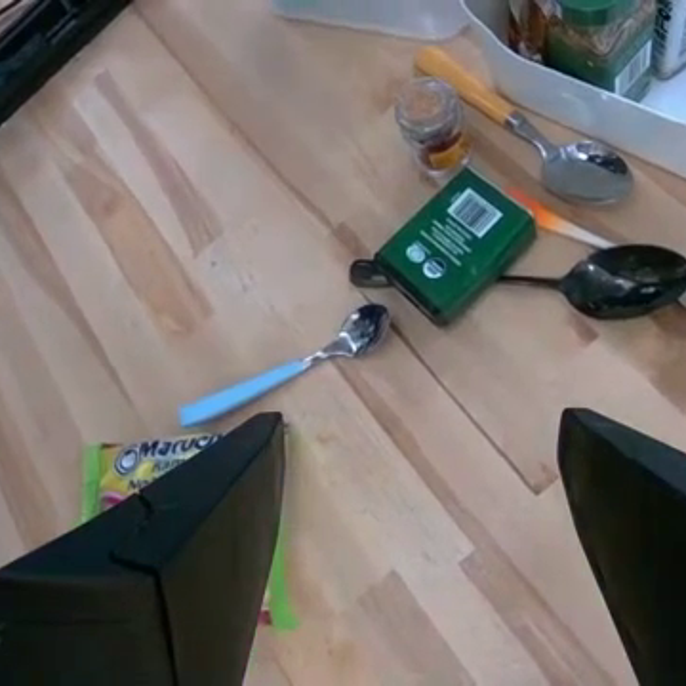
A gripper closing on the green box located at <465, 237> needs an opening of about 8 cm.
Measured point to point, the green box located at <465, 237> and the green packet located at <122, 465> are 25 cm apart.
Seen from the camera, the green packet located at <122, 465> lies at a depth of 39 cm.
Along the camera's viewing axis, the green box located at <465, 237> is 36 cm out.
